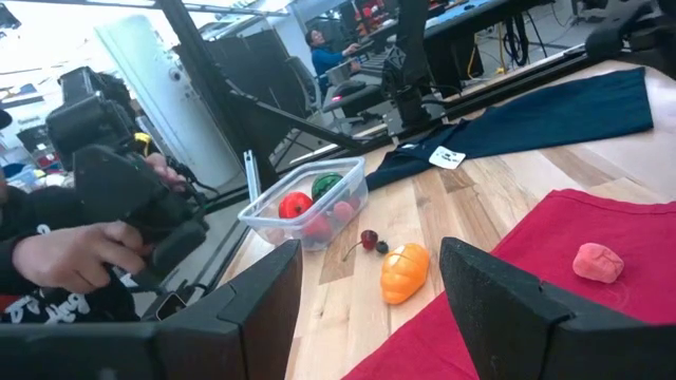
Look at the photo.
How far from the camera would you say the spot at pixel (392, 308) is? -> Roughly 32.7 cm.
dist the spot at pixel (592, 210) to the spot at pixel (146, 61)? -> Roughly 398.5 cm.
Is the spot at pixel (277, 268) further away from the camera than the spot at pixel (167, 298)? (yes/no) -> No.
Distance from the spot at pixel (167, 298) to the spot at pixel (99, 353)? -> Roughly 44.9 cm.
